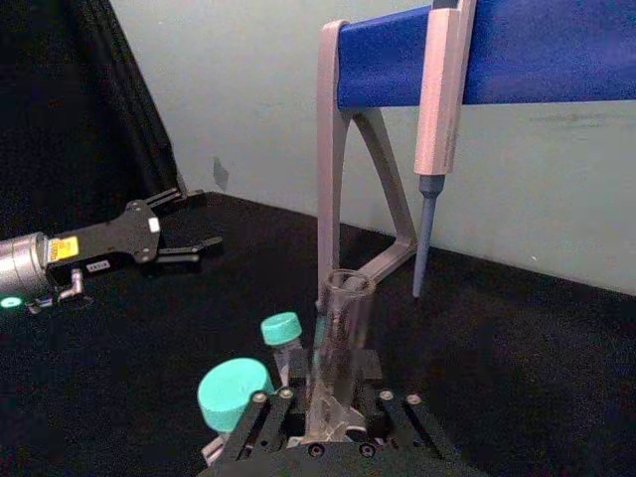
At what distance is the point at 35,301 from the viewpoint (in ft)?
1.142

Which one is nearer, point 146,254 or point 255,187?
point 146,254

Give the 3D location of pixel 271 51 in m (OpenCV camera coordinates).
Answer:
(-0.063, -0.269, 0.557)

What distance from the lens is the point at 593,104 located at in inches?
12.53

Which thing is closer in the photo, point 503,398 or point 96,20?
point 503,398

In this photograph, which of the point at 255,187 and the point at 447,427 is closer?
the point at 447,427

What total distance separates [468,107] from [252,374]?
33.7cm

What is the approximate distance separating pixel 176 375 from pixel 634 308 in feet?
1.393

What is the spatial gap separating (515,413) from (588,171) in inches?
8.60

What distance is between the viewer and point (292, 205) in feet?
2.294

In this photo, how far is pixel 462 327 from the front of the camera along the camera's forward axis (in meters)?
0.363

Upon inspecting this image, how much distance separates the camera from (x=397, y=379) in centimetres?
32.5

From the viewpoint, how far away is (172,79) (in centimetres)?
79.5

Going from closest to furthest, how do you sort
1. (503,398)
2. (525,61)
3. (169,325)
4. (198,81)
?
(525,61) < (503,398) < (169,325) < (198,81)

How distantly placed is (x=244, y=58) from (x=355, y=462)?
0.621 meters

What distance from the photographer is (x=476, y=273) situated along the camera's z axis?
0.432 metres

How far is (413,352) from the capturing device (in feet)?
1.142

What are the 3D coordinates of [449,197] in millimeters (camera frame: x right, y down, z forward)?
(155, -48, 454)

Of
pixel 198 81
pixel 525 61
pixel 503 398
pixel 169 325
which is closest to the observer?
pixel 525 61

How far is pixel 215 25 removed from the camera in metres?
0.620

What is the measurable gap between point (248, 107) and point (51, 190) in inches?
19.64

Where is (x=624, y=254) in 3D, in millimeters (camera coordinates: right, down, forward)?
(280, 15, 352)

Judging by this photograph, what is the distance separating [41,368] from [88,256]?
0.188 meters
